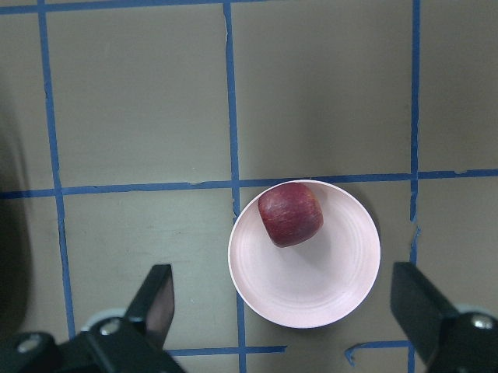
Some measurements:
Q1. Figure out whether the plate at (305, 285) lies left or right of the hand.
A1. Right

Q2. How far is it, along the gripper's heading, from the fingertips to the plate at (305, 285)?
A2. 31.5 cm

